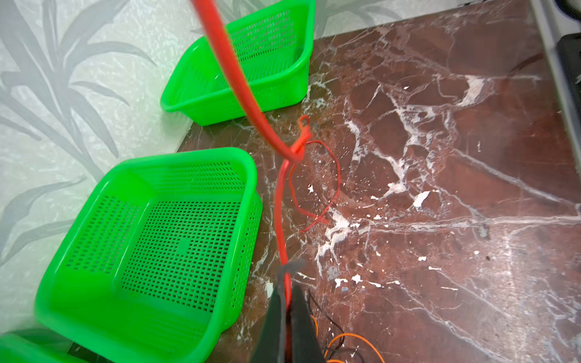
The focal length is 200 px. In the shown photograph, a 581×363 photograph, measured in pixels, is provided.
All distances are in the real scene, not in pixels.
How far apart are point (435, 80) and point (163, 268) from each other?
1.891 ft

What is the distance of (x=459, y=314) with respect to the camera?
0.215 m

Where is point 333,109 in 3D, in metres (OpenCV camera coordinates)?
(0.087, -0.132, 0.407)

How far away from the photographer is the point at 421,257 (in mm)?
248

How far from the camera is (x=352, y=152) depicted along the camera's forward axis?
0.348 m

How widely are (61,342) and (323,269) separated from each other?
531 millimetres

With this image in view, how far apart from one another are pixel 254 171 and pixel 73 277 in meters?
0.384

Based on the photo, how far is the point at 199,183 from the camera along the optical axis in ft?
1.302

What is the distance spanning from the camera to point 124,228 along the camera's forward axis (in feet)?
1.415

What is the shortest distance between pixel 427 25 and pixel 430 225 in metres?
0.398

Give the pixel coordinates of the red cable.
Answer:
(277, 213)

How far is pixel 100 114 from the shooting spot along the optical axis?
0.431 metres

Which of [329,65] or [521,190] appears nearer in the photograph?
[521,190]

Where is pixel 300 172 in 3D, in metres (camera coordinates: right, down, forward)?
(0.020, -0.013, 0.368)

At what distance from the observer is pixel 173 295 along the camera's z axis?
345 mm

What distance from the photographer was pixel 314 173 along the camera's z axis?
14.04 inches

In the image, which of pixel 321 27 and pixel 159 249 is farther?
pixel 321 27

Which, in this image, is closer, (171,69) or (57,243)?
(57,243)
